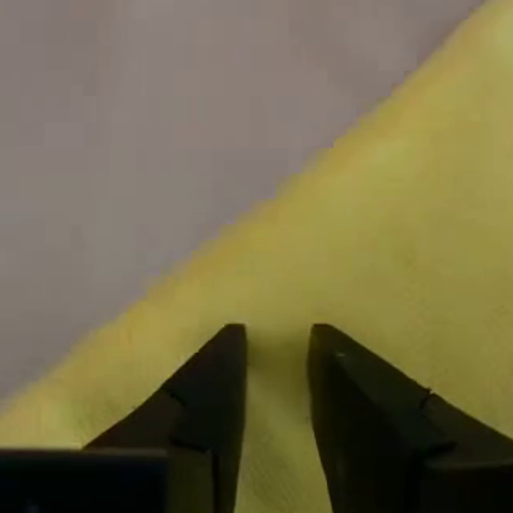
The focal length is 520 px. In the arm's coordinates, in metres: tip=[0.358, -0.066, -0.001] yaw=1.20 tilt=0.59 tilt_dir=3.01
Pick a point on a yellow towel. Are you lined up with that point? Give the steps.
Yellow towel: at (504, 233)
Where the gripper would land: (276, 352)
Offset right in the image ≈ 0.047 m
Offset up in the image ≈ 0.023 m
Image right, in the arm's axes = (cos(yaw), sin(yaw)) = (cos(1.20), sin(1.20)) = (0.362, 0.932)
Image up, in the arm's axes = (-sin(yaw), cos(yaw)) = (-0.932, 0.362)
Move = offset right × image right + offset up × image up = 0.047 × (0.362, 0.932) + 0.023 × (-0.932, 0.362) = (-0.004, 0.052) m
New position = tip + move = (0.358, -0.066) + (-0.004, 0.052) = (0.354, -0.014) m
Distance to move = √((-0.004)² + 0.052²) = 0.052 m
Lined up (within 0.02 m)? 0.052 ≥ 0.02, so no
